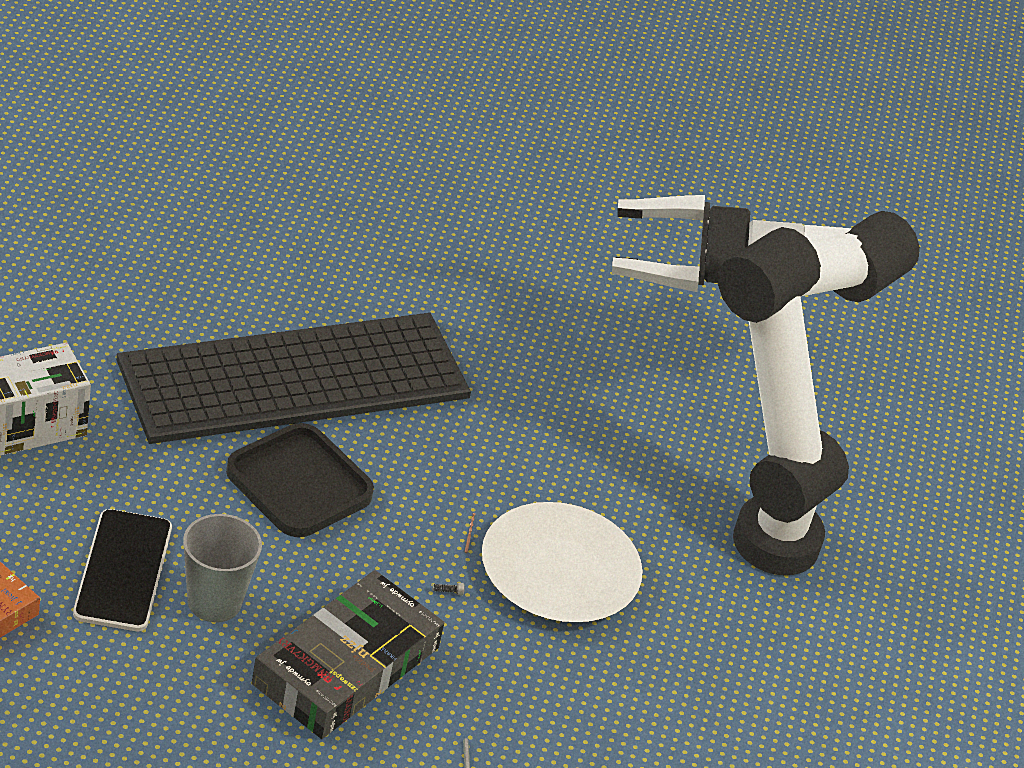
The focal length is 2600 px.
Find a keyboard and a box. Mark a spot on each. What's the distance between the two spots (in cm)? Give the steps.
Keyboard: at (290, 377), depth ~ 277.2 cm
Box: at (347, 653), depth ~ 247.1 cm
Offset across the image ~ 27.5 cm
Depth offset = 277.2 - 247.1 = 30.1 cm
Straight-line distance = sqrt(offset across the image**2 + depth offset**2) = sqrt(27.5**2 + 30.1**2) = 40.8 cm
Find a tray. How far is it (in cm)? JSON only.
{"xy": [299, 480], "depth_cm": 268.2}
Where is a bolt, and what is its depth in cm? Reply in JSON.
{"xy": [449, 588], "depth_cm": 259.9}
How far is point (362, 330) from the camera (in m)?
2.85
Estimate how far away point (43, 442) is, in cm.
265.6
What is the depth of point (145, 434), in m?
2.69
